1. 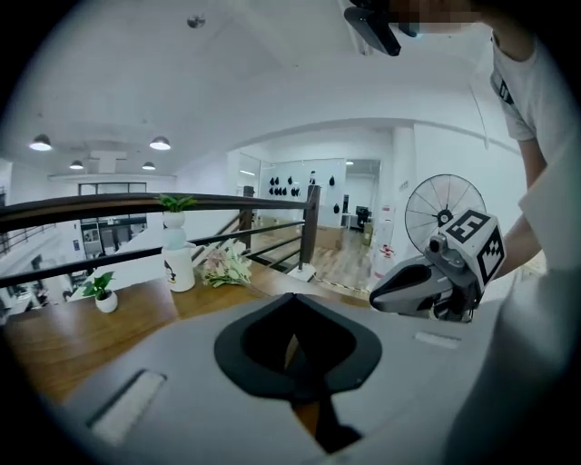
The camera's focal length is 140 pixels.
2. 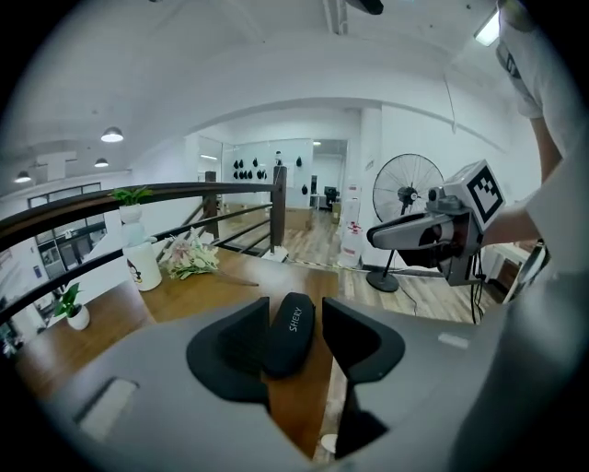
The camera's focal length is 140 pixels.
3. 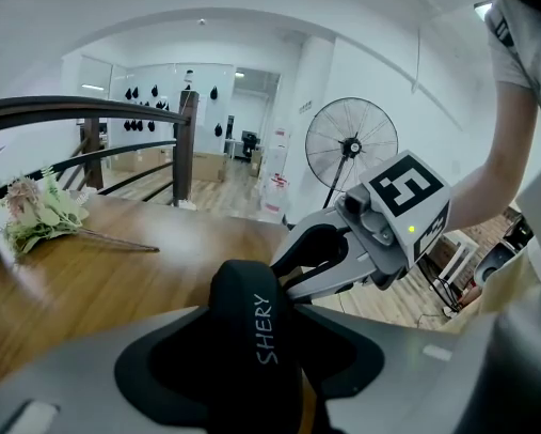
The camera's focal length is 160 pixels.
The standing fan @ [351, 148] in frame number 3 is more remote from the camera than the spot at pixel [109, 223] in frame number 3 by 104 centimeters.
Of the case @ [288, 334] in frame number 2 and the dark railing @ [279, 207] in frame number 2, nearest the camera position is the case.
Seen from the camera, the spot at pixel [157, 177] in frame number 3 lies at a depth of 256 centimeters.
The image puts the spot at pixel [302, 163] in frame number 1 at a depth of 379 centimeters.
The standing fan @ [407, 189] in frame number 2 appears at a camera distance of 109 centimeters.
